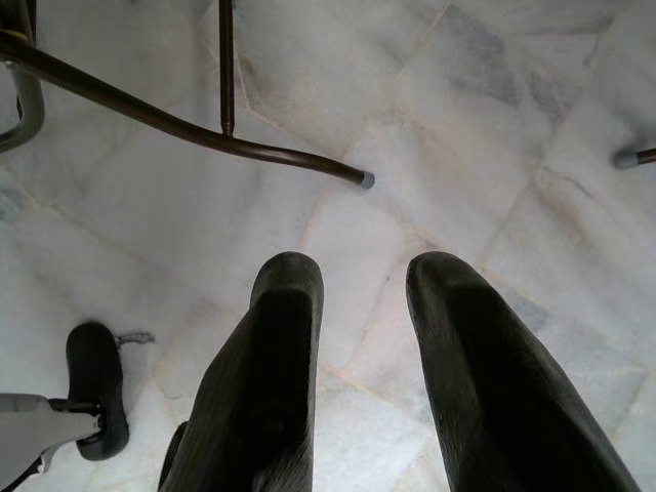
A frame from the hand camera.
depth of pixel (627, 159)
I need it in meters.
0.675 m
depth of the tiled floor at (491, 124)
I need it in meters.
0.677 m
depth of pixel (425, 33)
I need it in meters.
0.679 m
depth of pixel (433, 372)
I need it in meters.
0.081 m
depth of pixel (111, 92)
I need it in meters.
0.368 m
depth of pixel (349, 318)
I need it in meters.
0.649 m
